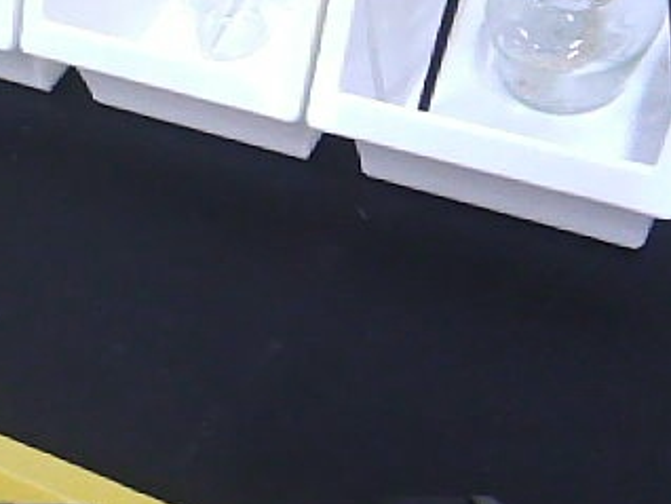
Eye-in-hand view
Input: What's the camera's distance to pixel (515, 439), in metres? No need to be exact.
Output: Approximately 0.42 m.
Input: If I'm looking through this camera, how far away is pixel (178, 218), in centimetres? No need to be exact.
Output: Depth: 51 cm.
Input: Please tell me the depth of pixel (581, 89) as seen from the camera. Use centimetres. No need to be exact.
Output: 51 cm or so.
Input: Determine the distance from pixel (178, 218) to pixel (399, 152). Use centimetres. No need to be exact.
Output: Estimated: 11 cm.
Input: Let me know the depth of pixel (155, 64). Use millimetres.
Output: Close to 486 mm.
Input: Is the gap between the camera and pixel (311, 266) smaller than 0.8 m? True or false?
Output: true
